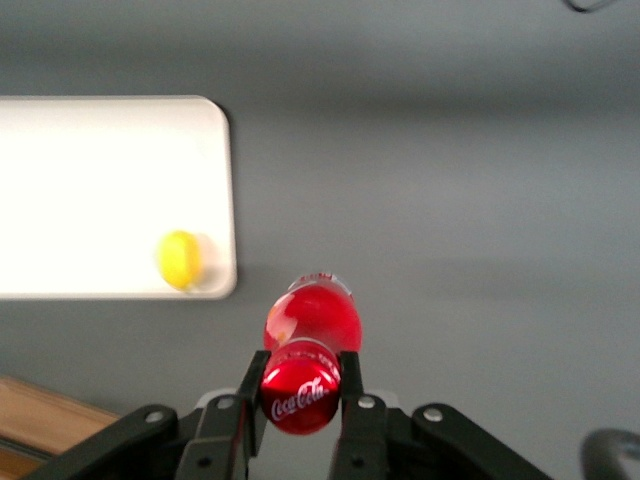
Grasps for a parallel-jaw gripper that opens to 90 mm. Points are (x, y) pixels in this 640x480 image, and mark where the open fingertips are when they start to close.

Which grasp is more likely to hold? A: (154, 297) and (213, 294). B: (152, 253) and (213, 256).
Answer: B

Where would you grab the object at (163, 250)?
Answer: [[161, 233], [205, 280]]

